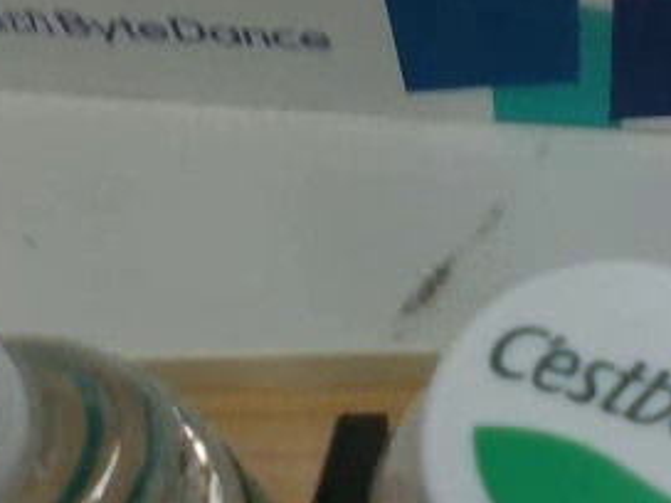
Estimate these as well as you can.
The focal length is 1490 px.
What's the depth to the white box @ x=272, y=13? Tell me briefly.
The white box @ x=272, y=13 is at a depth of 0.383m.
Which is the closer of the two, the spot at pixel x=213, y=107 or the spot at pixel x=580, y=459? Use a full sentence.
Of the spot at pixel x=213, y=107 and the spot at pixel x=580, y=459, the camera is closer to the spot at pixel x=580, y=459.
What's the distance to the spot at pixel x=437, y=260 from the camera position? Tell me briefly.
The spot at pixel x=437, y=260 is at a depth of 0.407m.
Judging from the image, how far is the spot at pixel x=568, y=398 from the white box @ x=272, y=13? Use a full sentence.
The spot at pixel x=568, y=398 and the white box @ x=272, y=13 are 0.248m apart.
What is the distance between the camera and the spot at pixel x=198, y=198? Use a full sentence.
The camera sees the spot at pixel x=198, y=198 at a depth of 0.424m.
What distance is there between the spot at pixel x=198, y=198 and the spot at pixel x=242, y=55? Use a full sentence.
The 3D distance between the spot at pixel x=198, y=198 and the spot at pixel x=242, y=55 comes to 0.045m.
